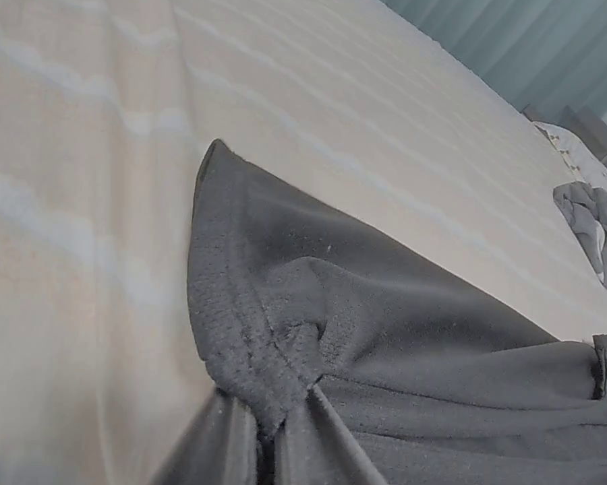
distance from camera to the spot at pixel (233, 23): 11.1 inches
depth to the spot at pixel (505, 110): 37.6 inches
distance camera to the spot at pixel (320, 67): 12.8 inches
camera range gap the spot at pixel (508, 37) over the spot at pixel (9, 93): 45.0 inches
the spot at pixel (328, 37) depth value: 15.7 inches
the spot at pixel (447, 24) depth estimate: 49.8 inches
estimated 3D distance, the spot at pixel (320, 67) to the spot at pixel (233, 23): 3.8 inches
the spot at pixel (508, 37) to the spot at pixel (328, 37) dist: 54.5 inches
